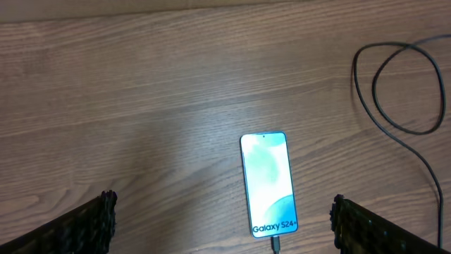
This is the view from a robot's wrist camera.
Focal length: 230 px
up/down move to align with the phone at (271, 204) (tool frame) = down by 0.19 m
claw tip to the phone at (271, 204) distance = 0.28 m
